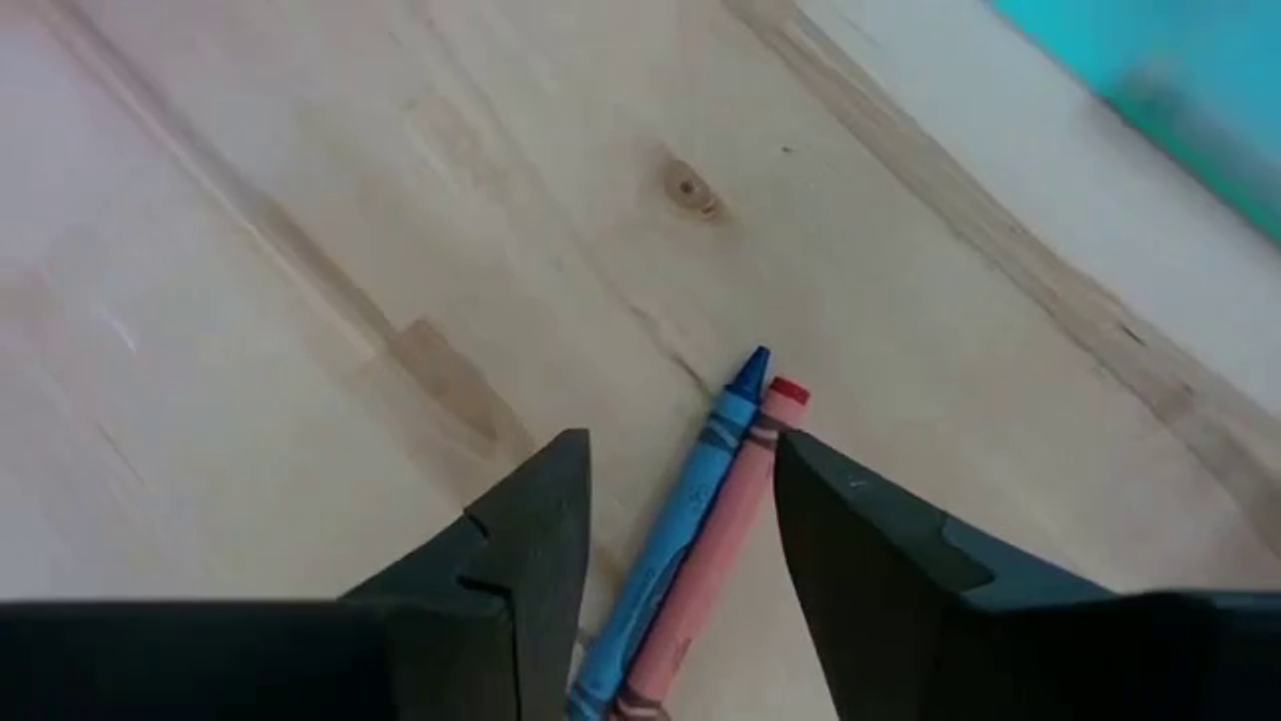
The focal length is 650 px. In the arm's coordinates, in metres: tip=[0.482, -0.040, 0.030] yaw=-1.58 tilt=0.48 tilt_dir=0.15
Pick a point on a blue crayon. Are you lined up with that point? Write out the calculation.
Blue crayon: at (699, 503)
Going straight down, the gripper lands at: (695, 461)
Offset right in the picture ~ 0.001 m
Offset up in the picture ~ -0.009 m
Picture right, in the arm's axes = (cos(yaw), sin(yaw)) = (cos(-1.58), sin(-1.58)) = (-0.009, -1.000)
Picture up, in the arm's axes = (-sin(yaw), cos(yaw)) = (1.000, -0.009)
Move = offset right * picture right + offset up * picture up = 0.001 * (-0.009, -1.000) + (-0.009) * (1.000, -0.009) = (-0.009, -0.001) m
Goal = tip + move = (0.482, -0.040) + (-0.009, -0.001) = (0.473, -0.041) m
Length of the move = sqrt((-0.009)**2 + (-0.001)**2) = 0.009 m
Lined up (within 0.02 m)? 0.009 < 0.02, so yes
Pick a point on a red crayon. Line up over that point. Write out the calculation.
Red crayon: at (735, 525)
Going straight down, the gripper lands at: (695, 461)
Offset right in the picture ~ 0.008 m
Offset up in the picture ~ -0.013 m
Picture right, in the arm's axes = (cos(yaw), sin(yaw)) = (cos(-1.58), sin(-1.58)) = (-0.009, -1.000)
Picture up, in the arm's axes = (-sin(yaw), cos(yaw)) = (1.000, -0.009)
Move = offset right * picture right + offset up * picture up = 0.008 * (-0.009, -1.000) + (-0.013) * (1.000, -0.009) = (-0.013, -0.008) m
Goal = tip + move = (0.482, -0.040) + (-0.013, -0.008) = (0.469, -0.048) m
Length of the move = sqrt((-0.013)**2 + (-0.008)**2) = 0.015 m
Already lined up (within 0.02 m)? 0.015 < 0.02, so yes
